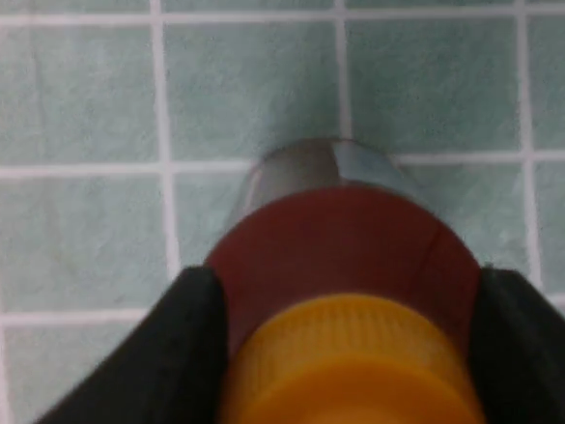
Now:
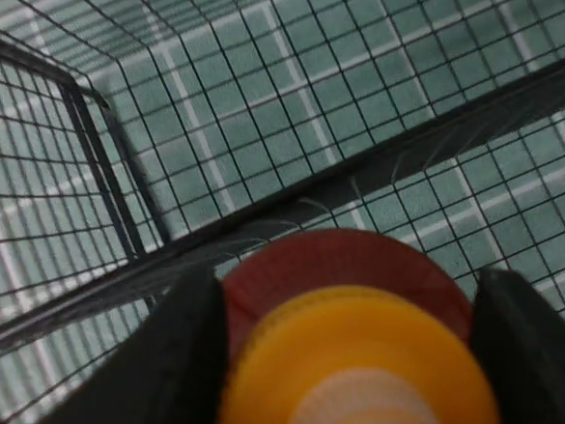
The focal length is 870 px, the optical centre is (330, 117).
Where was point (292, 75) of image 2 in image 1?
out of view
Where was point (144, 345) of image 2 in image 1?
on the gripper
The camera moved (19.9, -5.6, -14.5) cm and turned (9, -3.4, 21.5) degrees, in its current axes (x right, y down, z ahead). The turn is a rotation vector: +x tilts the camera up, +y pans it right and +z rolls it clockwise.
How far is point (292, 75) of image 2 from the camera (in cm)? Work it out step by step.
In image 1: out of view, so can't triangulate
Depth by eye ≈ 37.7 cm
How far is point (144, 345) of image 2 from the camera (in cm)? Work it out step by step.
In image 1: it moves with the camera, so can't triangulate
Depth by eye ≈ 9.3 cm
